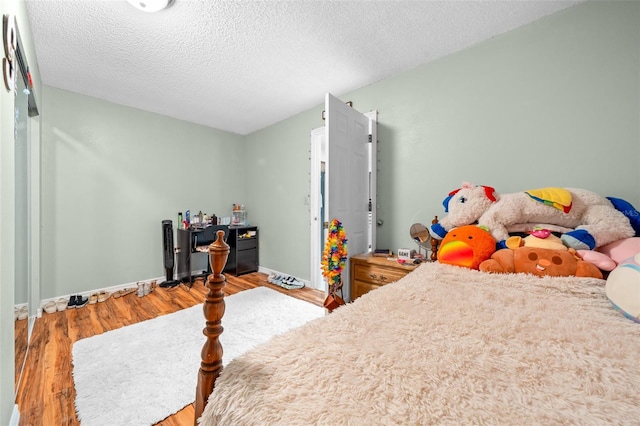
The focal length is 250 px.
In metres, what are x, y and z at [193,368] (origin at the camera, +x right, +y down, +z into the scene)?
(-0.89, 1.09, 1.77)

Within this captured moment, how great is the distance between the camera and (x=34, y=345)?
2053 millimetres

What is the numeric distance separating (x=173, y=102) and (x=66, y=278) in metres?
2.49

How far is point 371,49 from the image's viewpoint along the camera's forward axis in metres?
2.23

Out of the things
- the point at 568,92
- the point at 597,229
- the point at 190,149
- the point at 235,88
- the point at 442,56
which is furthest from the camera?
the point at 190,149

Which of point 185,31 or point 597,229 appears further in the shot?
point 185,31

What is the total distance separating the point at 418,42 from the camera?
2.14 meters

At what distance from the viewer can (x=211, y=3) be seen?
1.75 m

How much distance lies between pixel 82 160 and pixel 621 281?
4687mm

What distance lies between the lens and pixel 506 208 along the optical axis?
1.64 metres

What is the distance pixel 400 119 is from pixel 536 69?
1078 millimetres

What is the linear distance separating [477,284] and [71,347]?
3.00 m

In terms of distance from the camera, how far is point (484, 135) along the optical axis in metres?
2.13

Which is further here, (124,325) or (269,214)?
(269,214)

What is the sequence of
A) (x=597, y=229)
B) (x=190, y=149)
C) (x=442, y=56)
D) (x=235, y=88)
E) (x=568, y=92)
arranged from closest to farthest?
(x=597, y=229) → (x=568, y=92) → (x=442, y=56) → (x=235, y=88) → (x=190, y=149)

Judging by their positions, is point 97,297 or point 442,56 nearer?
point 442,56

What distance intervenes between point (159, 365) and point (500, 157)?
120 inches

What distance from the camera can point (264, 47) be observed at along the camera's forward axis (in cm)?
220

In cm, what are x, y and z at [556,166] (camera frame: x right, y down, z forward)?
(173, -34, 183)

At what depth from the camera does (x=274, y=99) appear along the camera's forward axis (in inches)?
127

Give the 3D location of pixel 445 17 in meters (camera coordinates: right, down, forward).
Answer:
(0.93, -1.46, 1.87)

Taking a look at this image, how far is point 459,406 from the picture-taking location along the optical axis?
529 millimetres

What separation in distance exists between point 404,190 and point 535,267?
1.38 meters
